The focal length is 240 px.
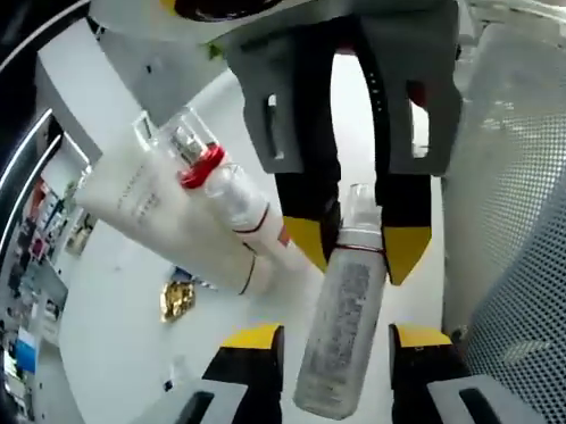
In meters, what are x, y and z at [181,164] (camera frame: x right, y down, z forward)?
(-0.074, -0.034, 0.159)

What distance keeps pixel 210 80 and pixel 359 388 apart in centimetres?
291.2

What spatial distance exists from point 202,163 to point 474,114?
260mm

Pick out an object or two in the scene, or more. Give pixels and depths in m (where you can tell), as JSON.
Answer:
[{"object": "gold wrapper", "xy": [176, 299], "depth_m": 0.283}, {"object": "red-banded pump bottle", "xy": [214, 176], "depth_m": 0.160}, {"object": "grey mesh chair", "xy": [555, 227]}, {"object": "big white tube", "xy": [156, 212], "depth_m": 0.140}]

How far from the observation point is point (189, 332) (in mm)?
245

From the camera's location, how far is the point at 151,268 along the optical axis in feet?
1.189

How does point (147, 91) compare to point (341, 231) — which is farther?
point (147, 91)

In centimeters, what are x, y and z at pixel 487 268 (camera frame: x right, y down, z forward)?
(15.7, 4.4, 13.4)

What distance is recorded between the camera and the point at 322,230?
0.109m

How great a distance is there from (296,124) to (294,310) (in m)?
0.166

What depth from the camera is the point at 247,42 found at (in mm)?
75

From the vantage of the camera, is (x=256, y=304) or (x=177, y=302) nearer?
(x=256, y=304)

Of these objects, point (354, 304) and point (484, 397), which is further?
point (354, 304)

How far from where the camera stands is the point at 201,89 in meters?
2.457

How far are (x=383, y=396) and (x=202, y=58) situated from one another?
2.886m

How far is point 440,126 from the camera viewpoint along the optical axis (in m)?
0.062

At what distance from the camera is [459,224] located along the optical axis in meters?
0.169

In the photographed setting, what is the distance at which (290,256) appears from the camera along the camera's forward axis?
0.201 metres
